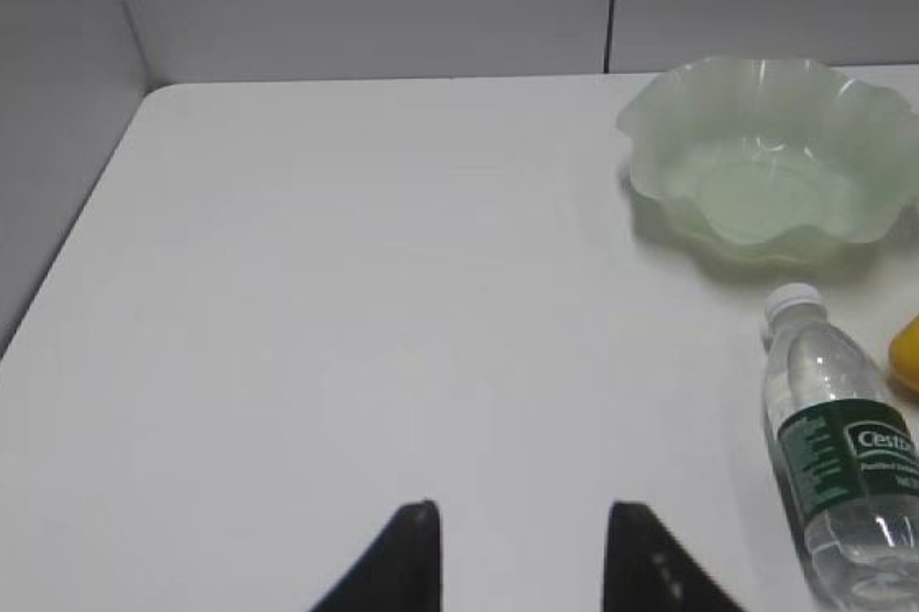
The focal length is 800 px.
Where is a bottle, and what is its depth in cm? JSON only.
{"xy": [880, 542], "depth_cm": 33.7}
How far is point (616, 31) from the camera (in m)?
0.675
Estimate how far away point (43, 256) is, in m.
0.529
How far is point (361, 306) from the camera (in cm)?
50.4
